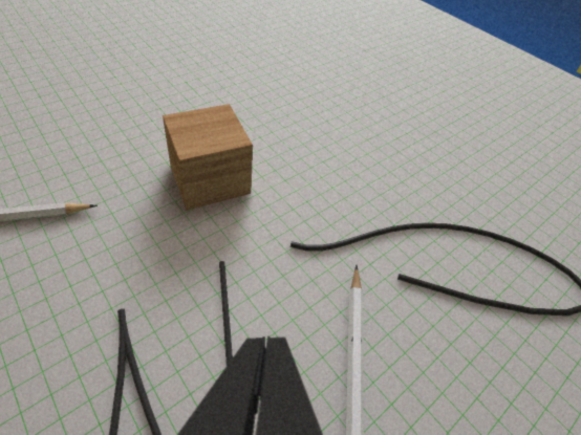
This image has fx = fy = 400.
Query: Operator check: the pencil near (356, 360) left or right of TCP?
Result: right
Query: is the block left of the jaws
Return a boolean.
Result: True
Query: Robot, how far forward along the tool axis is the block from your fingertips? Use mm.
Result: 103
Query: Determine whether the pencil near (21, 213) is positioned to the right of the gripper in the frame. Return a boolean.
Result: False
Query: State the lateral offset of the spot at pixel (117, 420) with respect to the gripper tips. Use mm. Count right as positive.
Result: -68
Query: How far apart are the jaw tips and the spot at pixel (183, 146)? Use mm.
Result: 140
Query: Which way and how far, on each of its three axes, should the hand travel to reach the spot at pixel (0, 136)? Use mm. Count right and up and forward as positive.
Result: (-206, 84, 161)
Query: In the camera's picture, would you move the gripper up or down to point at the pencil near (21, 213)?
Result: up
